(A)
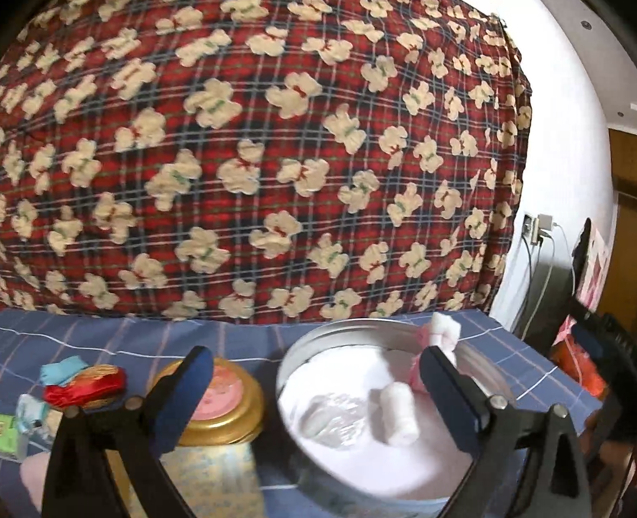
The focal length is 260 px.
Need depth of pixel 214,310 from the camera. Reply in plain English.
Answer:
39.0cm from the camera.
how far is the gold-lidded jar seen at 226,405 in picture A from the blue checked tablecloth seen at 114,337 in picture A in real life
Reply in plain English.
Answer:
Close to 25.2cm.
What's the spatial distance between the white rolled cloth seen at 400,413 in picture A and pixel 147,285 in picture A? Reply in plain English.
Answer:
Looks like 38.3cm.
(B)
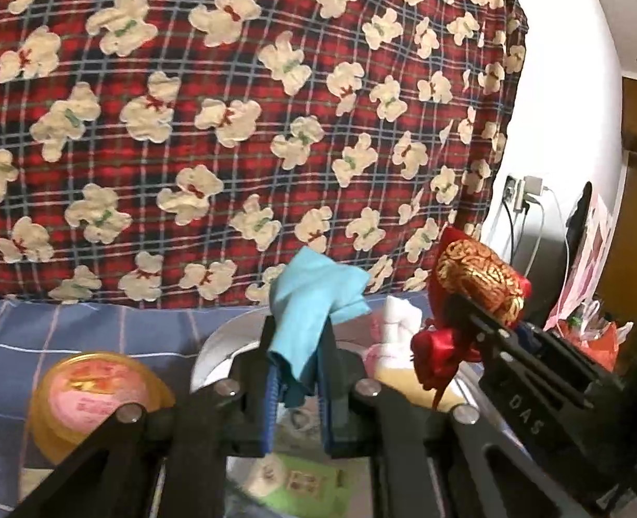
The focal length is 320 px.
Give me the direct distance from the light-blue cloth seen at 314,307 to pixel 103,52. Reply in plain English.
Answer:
Around 32.1cm.
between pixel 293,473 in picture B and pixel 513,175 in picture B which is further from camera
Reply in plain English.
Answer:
Pixel 513,175 in picture B, I'd say.
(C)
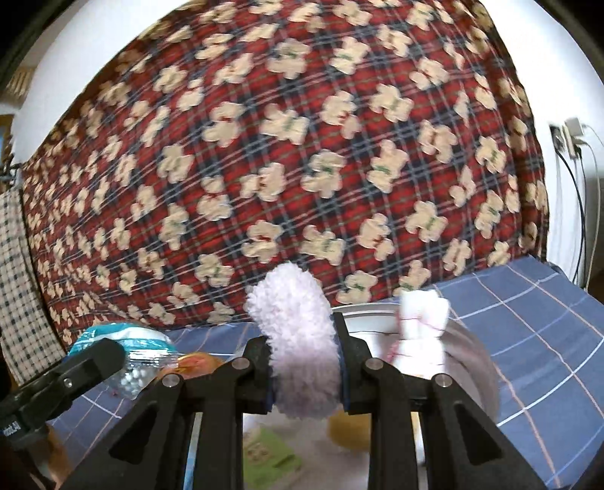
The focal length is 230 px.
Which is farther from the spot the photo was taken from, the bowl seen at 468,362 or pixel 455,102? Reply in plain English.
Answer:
Pixel 455,102 is further away.
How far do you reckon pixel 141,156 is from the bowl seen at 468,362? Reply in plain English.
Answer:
The distance is about 57.5cm.
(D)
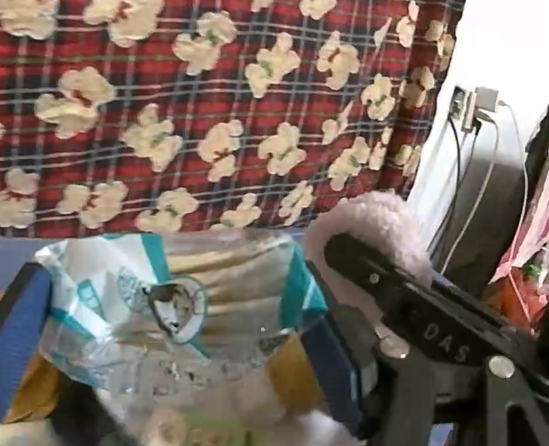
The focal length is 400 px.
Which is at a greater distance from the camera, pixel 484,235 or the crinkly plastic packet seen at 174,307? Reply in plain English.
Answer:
Pixel 484,235, by depth.
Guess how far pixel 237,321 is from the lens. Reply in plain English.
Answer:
Roughly 10.1cm from the viewpoint.
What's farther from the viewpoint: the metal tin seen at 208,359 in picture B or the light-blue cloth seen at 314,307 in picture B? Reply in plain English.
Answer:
The metal tin sits farther back.
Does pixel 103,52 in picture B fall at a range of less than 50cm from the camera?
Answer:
Yes
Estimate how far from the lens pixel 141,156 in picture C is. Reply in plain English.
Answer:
About 33.3cm from the camera.
